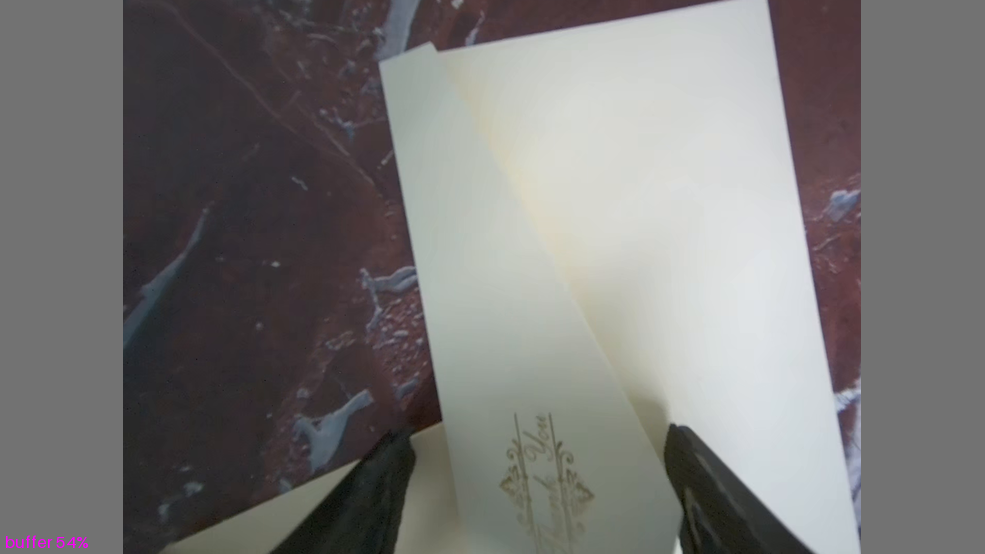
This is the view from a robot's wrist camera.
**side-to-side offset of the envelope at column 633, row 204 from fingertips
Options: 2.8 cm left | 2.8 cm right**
2.8 cm right

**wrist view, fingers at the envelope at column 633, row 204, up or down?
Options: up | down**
up

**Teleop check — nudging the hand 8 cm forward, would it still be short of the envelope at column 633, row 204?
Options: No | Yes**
No

